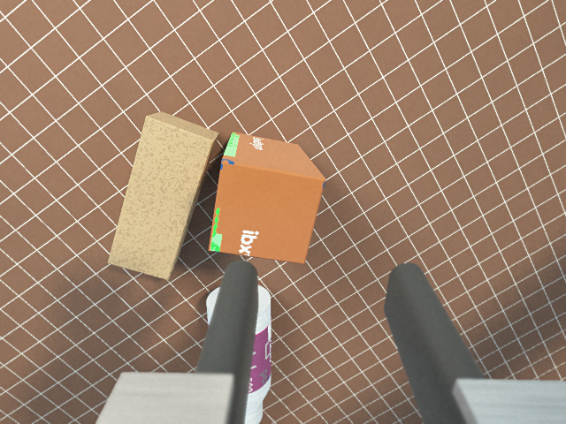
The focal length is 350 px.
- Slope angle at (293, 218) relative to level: 0 deg
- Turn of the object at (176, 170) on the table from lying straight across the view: 69 deg
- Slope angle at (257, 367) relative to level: 34 deg
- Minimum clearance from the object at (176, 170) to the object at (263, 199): 0.8 cm
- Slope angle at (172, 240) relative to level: 0 deg
